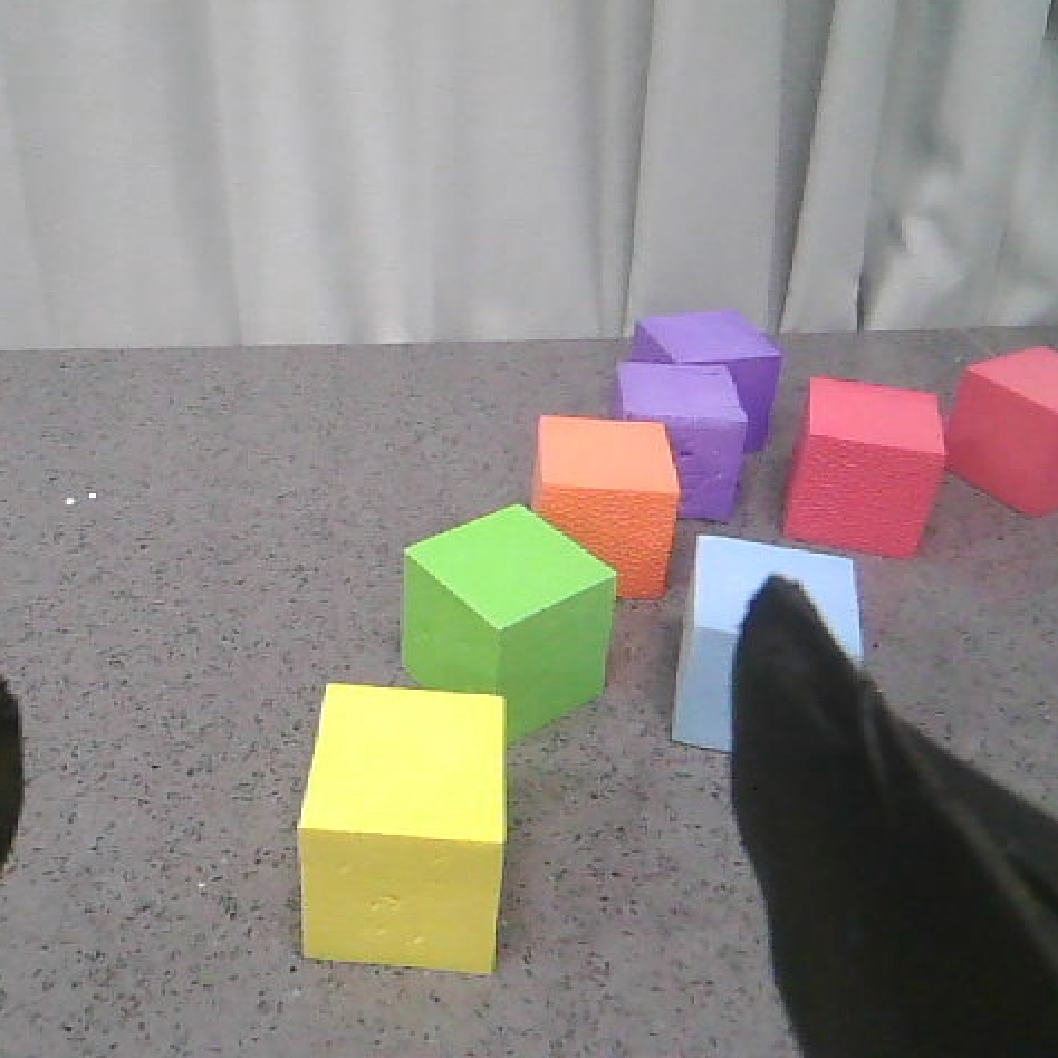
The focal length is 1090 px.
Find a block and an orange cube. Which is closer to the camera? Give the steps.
Block: pixel (402, 829), depth: about 31.7 cm
Orange cube: pixel (606, 476), depth: about 48.3 cm
Compare the depths: 31.7 < 48.3
Closer: block
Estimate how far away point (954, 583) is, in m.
0.520
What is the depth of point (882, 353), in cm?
73.2
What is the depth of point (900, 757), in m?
0.081
